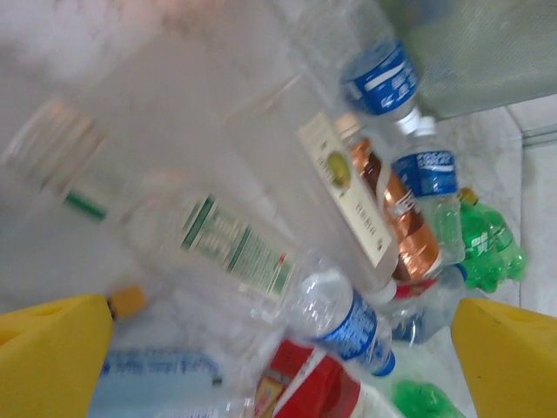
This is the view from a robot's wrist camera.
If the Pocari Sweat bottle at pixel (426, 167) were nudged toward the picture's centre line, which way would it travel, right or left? left
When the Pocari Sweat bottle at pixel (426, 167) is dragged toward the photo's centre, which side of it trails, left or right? right
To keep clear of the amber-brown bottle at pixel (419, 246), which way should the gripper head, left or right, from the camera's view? left
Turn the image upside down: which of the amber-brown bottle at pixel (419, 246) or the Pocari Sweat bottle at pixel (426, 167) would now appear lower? the Pocari Sweat bottle
